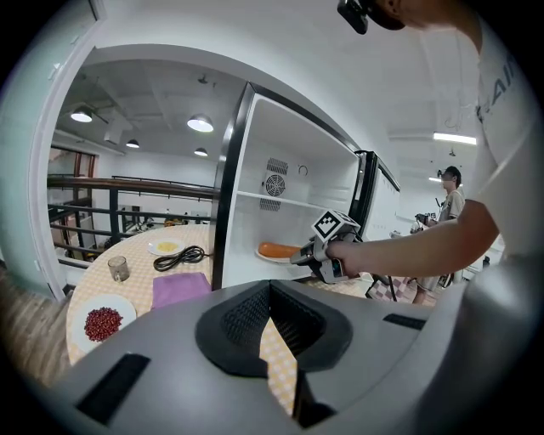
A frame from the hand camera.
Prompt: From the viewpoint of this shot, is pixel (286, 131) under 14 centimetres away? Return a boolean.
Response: false

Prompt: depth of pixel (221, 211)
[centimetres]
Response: roughly 21.3 centimetres

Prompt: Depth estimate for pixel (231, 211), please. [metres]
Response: roughly 0.219 metres

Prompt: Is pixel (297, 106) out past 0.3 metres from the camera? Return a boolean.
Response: false

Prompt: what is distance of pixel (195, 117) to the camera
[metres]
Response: roughly 1.738 metres

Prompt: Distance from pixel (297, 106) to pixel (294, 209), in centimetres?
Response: roughly 37.8 centimetres

